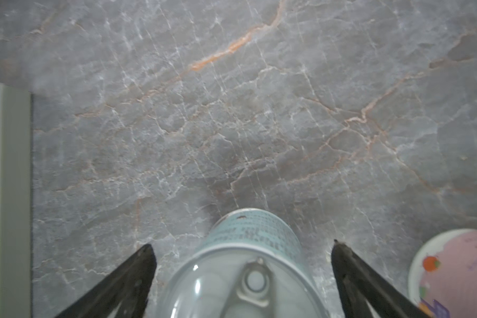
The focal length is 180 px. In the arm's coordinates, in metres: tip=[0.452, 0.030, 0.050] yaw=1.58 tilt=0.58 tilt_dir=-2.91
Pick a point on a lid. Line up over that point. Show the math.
Lid: at (232, 283)
Where the gripper would land: (241, 255)
Gap right in the image ≈ -0.002 m
Gap up in the image ≈ -0.004 m
Image right, in the arm's axes = (cos(yaw), sin(yaw)) = (cos(1.58), sin(1.58)) = (-0.009, 1.000)
Image up, in the arm's axes = (-sin(yaw), cos(yaw)) = (-1.000, -0.009)
Move = gap right × image right + gap up × image up = -0.002 × (-0.009, 1.000) + (-0.004) × (-1.000, -0.009) = (0.004, -0.002) m
Goal = tip + move = (0.452, 0.030) + (0.004, -0.002) = (0.456, 0.028) m
Length of the move = √(0.004² + (-0.002)²) = 0.004 m
Lined up before moving (within 0.02 m)? 0.004 < 0.02, so yes
